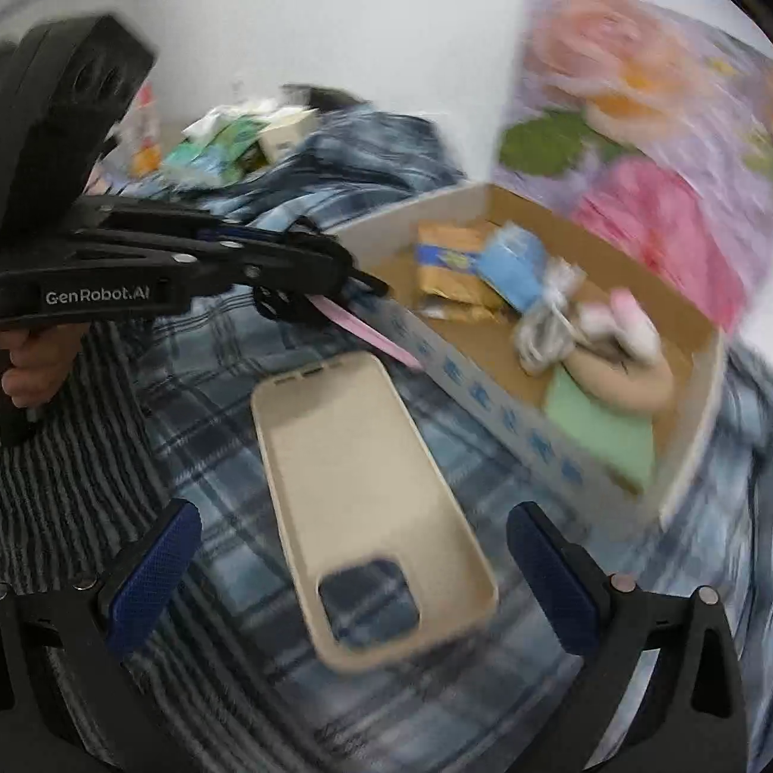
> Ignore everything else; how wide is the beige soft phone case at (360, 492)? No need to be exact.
I'd say 7 centimeters.
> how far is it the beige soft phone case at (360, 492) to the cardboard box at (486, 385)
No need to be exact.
approx 7 centimeters
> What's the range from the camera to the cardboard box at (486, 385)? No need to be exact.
15 centimeters from the camera.
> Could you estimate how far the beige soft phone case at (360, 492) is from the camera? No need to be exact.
That's 16 centimeters.
